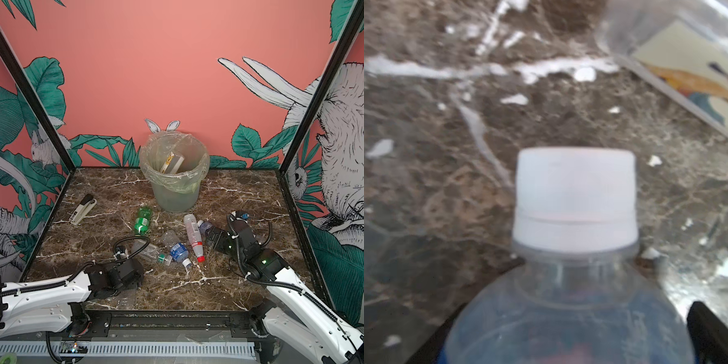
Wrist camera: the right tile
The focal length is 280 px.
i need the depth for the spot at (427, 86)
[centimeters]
The camera is 10.3 cm from the spot at (427, 86).

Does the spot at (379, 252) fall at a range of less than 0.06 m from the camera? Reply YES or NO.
NO

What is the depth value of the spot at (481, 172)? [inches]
Roughly 4.1 in.

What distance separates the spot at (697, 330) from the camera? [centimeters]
8.7 cm, roughly.

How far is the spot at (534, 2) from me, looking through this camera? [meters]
Roughly 0.101 m.

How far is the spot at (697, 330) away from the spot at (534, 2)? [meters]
Somewhere around 0.121 m.

